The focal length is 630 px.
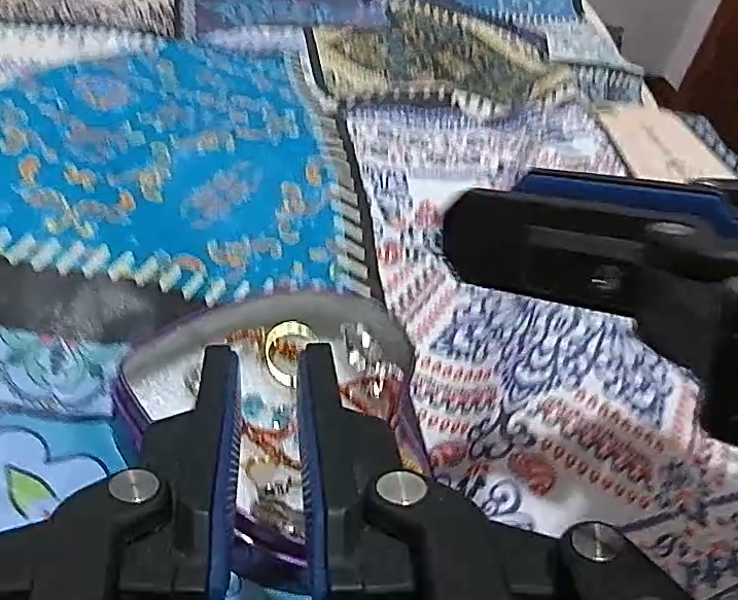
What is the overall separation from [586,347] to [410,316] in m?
0.080

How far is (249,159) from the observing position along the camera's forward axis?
0.301m

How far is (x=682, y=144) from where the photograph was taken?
0.458 metres

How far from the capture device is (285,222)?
0.285m

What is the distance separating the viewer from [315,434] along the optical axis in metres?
0.097

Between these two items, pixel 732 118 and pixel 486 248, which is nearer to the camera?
pixel 486 248

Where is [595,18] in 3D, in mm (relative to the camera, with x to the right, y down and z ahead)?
(325, -372, 772)

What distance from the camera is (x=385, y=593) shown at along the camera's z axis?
0.071m

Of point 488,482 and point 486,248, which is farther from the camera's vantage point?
point 488,482

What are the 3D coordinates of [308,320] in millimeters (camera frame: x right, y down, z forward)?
(-22, 7, 226)

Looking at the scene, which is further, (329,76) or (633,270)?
(329,76)

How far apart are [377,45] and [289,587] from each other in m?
0.409

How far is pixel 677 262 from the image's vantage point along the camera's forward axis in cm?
8.0

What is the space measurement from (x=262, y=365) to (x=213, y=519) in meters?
0.131

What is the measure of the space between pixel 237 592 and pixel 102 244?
0.470 feet

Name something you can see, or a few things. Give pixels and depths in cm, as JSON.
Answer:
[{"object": "bedspread", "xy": [107, 160], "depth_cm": 26.9}, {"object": "tray", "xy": [168, 355], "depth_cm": 19.5}]

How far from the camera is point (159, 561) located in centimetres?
7.1

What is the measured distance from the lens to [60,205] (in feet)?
0.770
